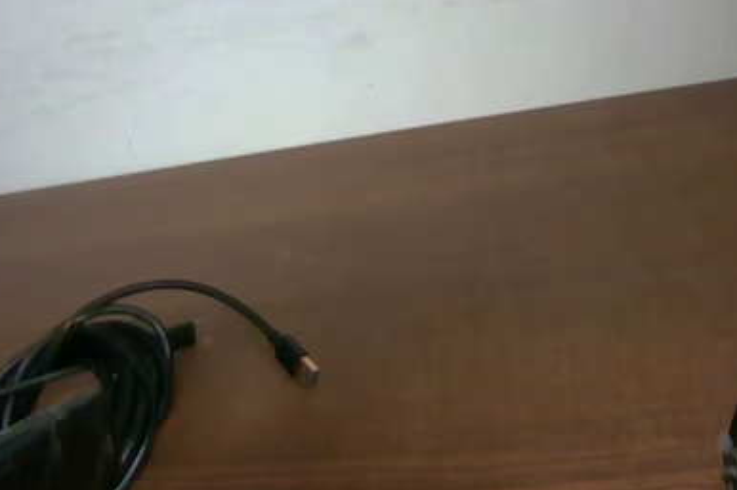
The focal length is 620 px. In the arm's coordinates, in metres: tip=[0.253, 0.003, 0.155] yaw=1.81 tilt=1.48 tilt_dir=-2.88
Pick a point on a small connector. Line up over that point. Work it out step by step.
Small connector: pixel (298, 365)
Going straight down, the gripper lands: below the picture
Error right in the picture ~ -0.105 m
Error up in the picture ~ 0.201 m
Picture right, in the arm's axes = (cos(yaw), sin(yaw)) = (cos(1.81), sin(1.81)) = (-0.237, 0.972)
Picture up, in the arm's axes = (-sin(yaw), cos(yaw)) = (-0.972, -0.237)
Move = error right * picture right + error up * picture up = -0.105 * (-0.237, 0.972) + 0.201 * (-0.972, -0.237) = (-0.170, -0.150) m
Goal = tip + move = (0.253, 0.003) + (-0.170, -0.150) = (0.083, -0.147) m
Length of the move = sqrt((-0.170)**2 + (-0.150)**2) = 0.227 m
Already lined up (within 0.02 m)? 0.227 >= 0.02, so no
